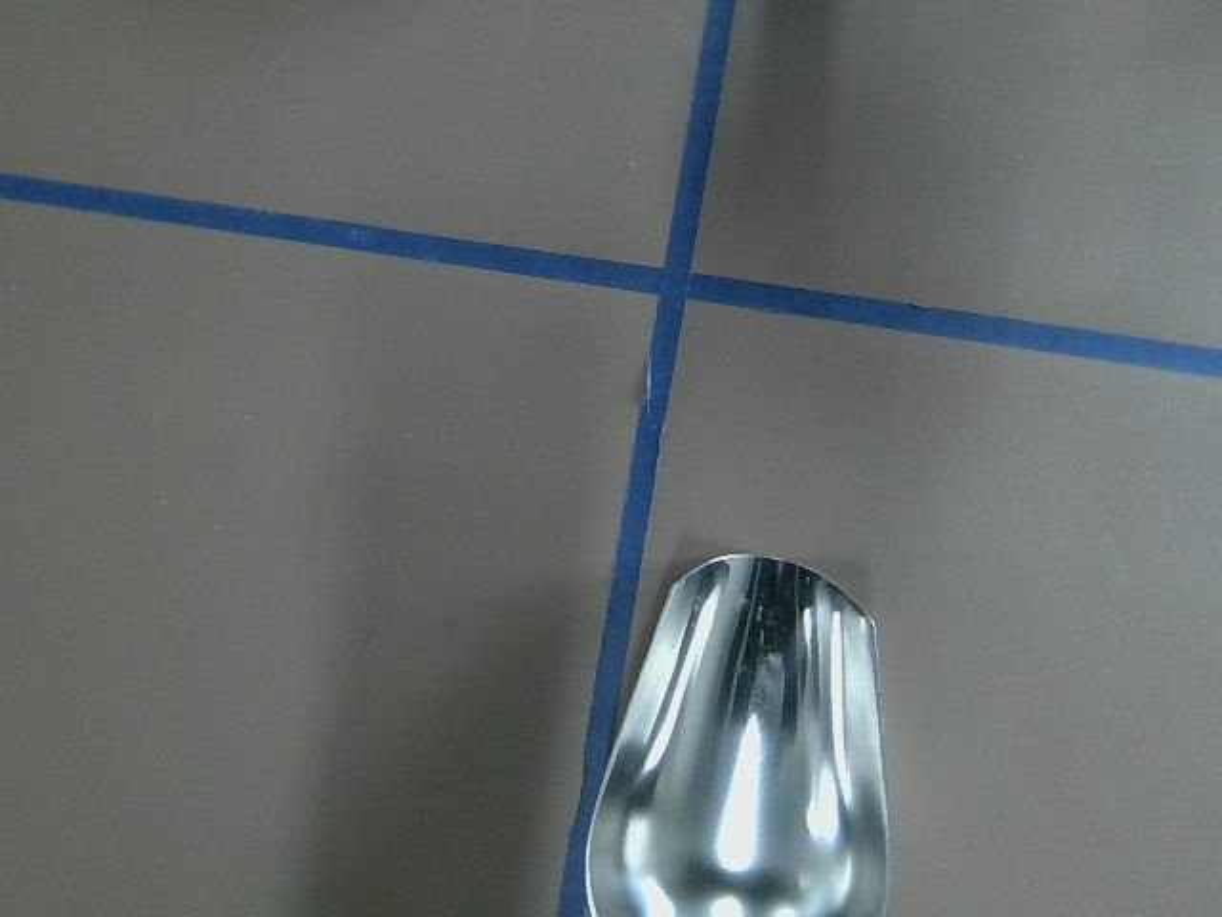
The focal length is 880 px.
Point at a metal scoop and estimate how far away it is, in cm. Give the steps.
Position in the image: (745, 784)
Opposite edges: (619, 735), (881, 735)
Span in pixels = 881 - 619 = 262 px
Physical span ≈ 9.1 cm
Distance = focal length · physical span / span in pixels = 880 · 9.1 / 262 = 30.6 cm
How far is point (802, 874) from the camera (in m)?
0.30
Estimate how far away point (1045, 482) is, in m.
0.32
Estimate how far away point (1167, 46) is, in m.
0.32
